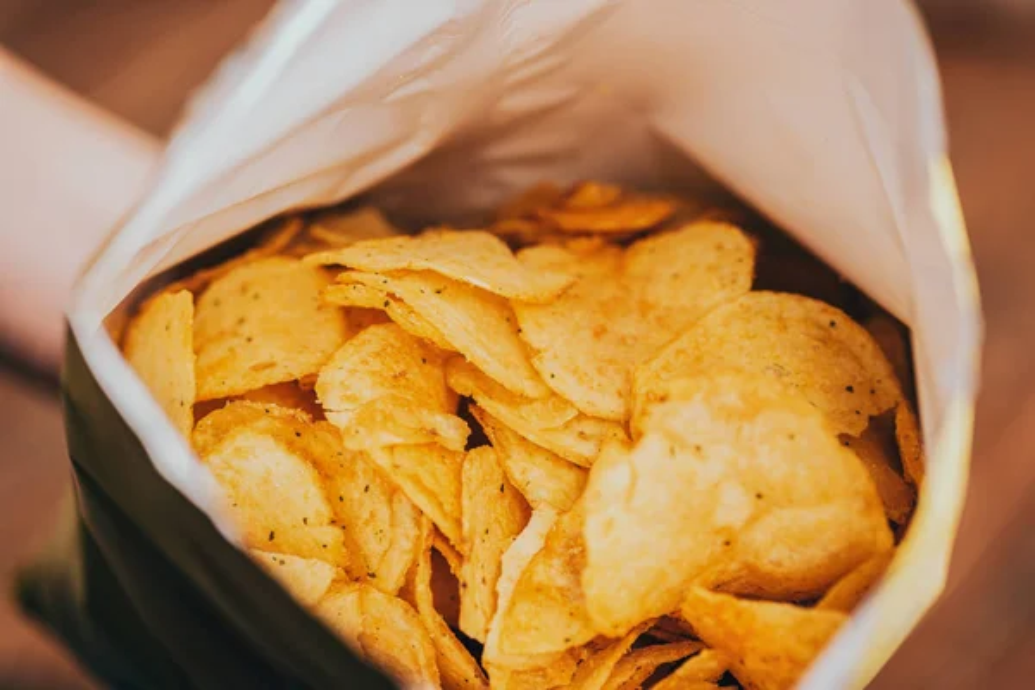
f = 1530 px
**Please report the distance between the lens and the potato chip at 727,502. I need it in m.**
Maybe 0.284 m.

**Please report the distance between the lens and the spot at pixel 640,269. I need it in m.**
Maybe 0.334 m.

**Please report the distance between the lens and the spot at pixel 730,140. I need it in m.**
Maybe 0.330 m.

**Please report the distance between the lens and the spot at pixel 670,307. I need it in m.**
Maybe 0.327 m.

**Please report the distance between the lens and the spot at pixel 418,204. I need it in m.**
Maybe 0.367 m.

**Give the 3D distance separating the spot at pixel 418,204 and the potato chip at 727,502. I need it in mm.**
Looks like 121 mm.

